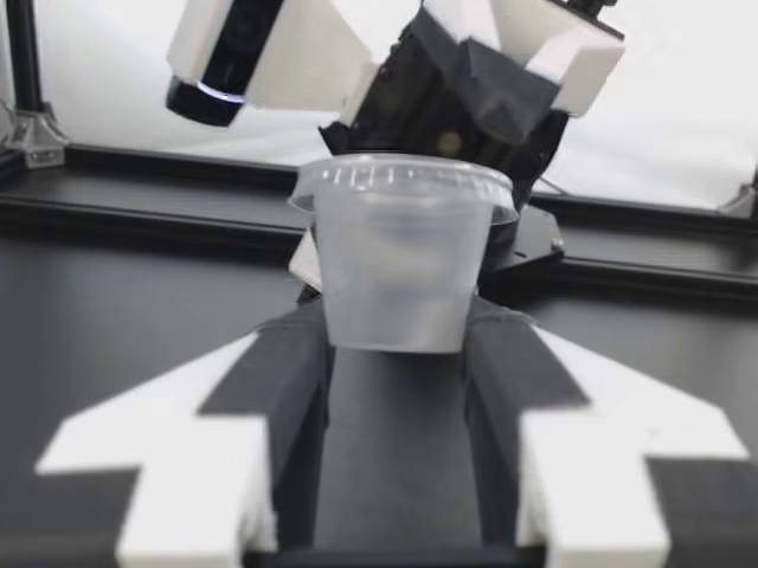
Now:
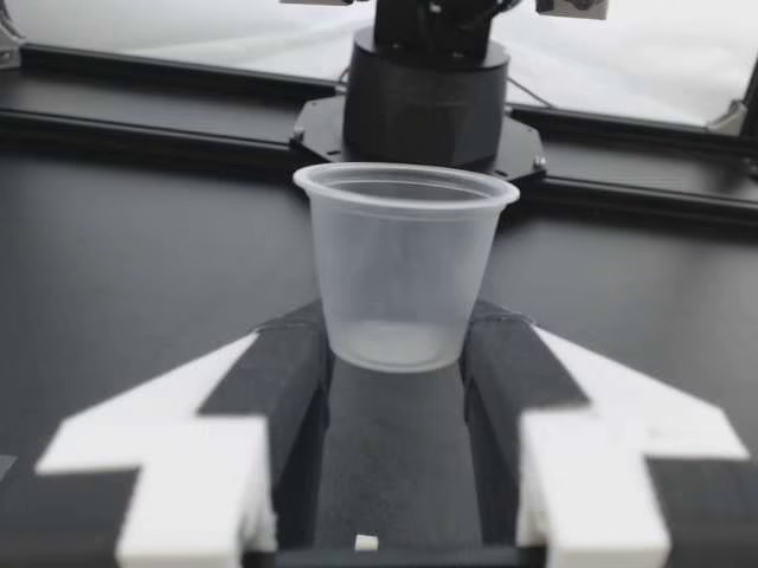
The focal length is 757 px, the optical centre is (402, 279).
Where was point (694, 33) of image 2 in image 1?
[702, 124]
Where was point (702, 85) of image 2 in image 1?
[713, 172]
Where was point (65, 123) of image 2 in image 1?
[105, 213]
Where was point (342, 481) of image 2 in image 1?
[371, 544]
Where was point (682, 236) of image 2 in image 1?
[700, 312]
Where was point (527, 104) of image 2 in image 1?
[544, 192]
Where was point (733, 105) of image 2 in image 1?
[743, 189]
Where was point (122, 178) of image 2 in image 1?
[158, 262]
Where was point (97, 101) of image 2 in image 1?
[135, 194]
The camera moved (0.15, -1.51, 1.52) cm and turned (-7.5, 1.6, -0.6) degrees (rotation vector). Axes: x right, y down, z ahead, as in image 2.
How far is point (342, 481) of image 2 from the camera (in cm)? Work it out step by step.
In image 1: (371, 544)
Lens distortion: small
With the camera's turn undone = (371, 544) rotated by (7.5, -1.6, 0.6) degrees = (349, 437)
Parallax in y = 437 - 481 = -44 px
Pixels from centre = 437 - 279 = 158 px
Depth = (focal length × move down - pixels from centre × move ahead) / parallax = (757 × (-1.51) - 158 × 1.52) / (-44) = (-1143.07 - 240.16) / (-44) = -1383.23 / (-44) = 31.4 cm
